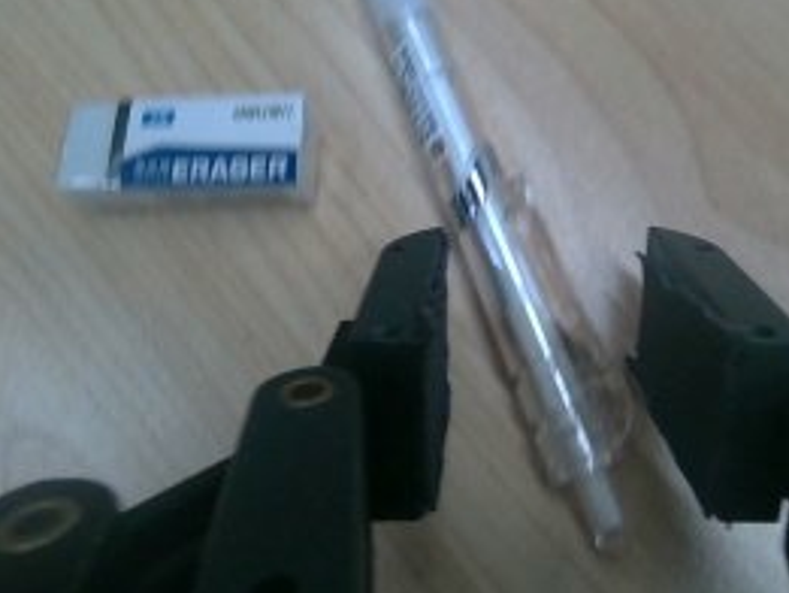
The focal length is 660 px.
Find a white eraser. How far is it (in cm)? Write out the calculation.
Pixel: (167, 146)
Endpoints: (61, 148), (312, 148)
Span in the image = 312 - 61 = 251 px
True span ≈ 4.4 cm
Distance from the camera = focal length * true span / span in the image = 660 * 4.4 / 251 = 11.6 cm
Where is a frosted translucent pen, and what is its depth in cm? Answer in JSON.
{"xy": [572, 388], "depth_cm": 10.9}
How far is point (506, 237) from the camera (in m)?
0.111
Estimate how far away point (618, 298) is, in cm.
11.6
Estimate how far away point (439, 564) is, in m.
0.103
